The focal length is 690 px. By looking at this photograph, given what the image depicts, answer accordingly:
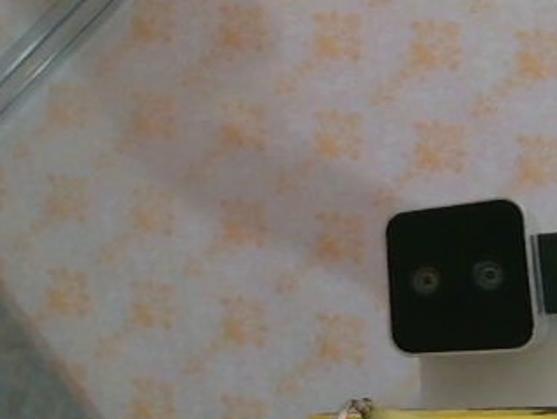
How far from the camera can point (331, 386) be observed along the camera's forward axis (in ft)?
2.106

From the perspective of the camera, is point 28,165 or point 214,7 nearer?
point 214,7

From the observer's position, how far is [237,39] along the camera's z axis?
670 millimetres

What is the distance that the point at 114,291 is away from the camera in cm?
70.4

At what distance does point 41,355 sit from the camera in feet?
2.197

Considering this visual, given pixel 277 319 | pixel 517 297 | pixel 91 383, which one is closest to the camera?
pixel 517 297

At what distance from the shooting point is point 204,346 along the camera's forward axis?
67.7cm

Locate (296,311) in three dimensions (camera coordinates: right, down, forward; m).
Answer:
(0.018, 0.095, 0.652)

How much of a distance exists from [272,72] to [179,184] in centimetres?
14.2

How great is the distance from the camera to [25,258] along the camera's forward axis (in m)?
0.733

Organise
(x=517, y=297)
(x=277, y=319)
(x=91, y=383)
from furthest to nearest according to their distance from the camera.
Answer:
(x=91, y=383)
(x=277, y=319)
(x=517, y=297)

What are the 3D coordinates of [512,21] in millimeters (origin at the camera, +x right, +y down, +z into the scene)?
(210, -168, 598)

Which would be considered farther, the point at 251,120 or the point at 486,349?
the point at 251,120

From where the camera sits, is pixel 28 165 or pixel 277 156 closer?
pixel 277 156

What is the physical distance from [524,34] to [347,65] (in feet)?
0.532

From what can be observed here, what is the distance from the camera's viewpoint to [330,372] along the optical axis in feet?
2.108

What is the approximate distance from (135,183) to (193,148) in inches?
2.75

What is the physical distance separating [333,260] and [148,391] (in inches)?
8.98

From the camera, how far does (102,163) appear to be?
70.9 centimetres

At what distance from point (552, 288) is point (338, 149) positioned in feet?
1.525

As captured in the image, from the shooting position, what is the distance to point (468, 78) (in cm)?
60.9

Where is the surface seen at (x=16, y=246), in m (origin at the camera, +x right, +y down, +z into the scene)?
(-0.269, 0.038, 0.735)

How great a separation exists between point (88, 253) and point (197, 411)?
0.191 metres
